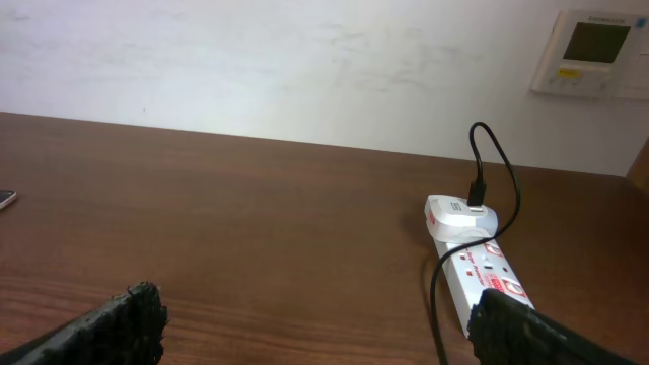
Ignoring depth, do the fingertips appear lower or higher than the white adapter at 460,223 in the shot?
lower
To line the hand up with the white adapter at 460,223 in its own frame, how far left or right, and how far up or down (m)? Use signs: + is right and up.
[0.145, -0.113]
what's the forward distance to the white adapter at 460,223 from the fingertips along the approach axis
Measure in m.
0.225
